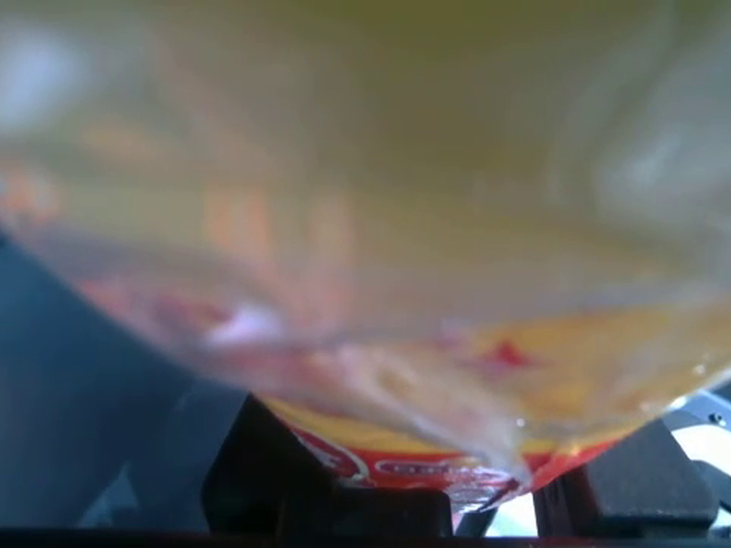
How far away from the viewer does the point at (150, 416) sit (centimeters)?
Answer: Approx. 26.5 cm.
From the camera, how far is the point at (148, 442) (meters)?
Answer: Approx. 0.259 m.
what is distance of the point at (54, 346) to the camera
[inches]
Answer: Approx. 11.2 in.
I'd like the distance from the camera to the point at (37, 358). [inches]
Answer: Approx. 11.0 in.
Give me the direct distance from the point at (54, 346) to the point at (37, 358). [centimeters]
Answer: Approx. 1.0 cm.
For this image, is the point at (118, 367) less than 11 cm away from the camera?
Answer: Nope.
